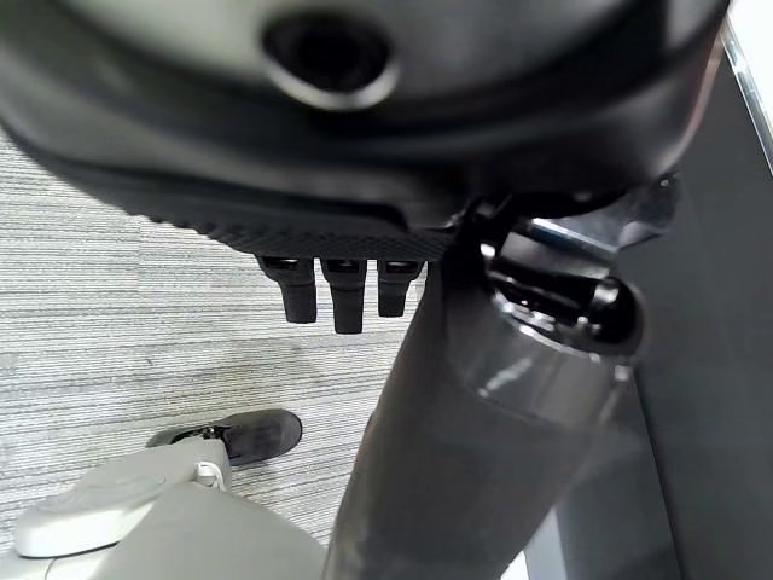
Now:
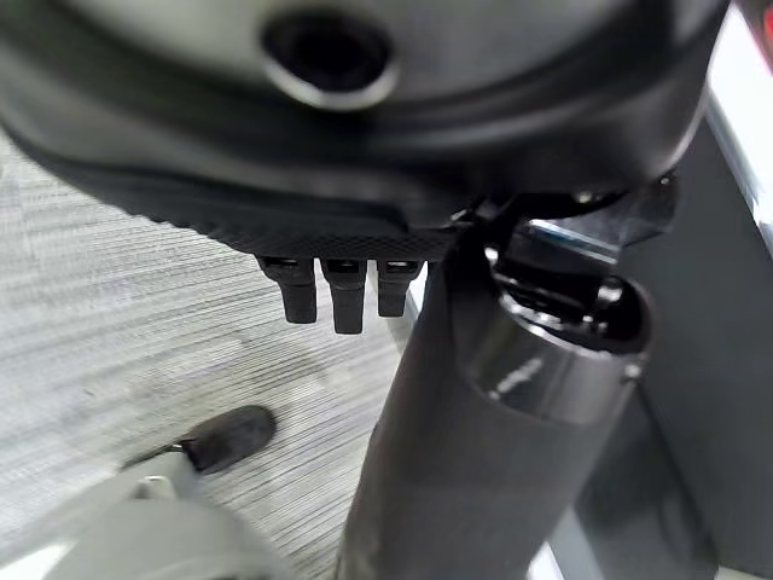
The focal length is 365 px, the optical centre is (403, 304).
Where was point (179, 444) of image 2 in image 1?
[212, 430]
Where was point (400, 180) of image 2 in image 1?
on the gripper
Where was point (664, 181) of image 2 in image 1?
on the gripper
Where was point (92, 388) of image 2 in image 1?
[152, 357]
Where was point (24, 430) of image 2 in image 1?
[82, 381]
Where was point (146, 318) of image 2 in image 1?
[216, 306]
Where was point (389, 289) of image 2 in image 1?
on the gripper
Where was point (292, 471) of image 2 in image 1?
[302, 485]
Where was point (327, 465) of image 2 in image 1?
[335, 489]
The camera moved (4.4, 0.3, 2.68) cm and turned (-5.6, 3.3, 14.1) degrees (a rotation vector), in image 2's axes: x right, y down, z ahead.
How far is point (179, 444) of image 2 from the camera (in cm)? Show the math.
In image 1: (212, 430)
Lens distortion: small
Corrected for the turn = (212, 430) rotated by (5.6, -3.3, -14.1) degrees = (224, 439)
Disparity in x = 224 - 179 = 45 px
Pixels from centre = 224 - 403 = -179 px
Depth = (focal length * move right - pixels from centre * move ahead) / disparity = (365 * 4.4 - (-179) * 2.68) / 45 = (1606 - (-479.72)) / 45 = 2085.72 / 45 = 46.3 cm
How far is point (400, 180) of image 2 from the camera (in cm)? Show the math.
In image 1: it moves with the camera, so can't triangulate
Estimated depth: about 5.6 cm
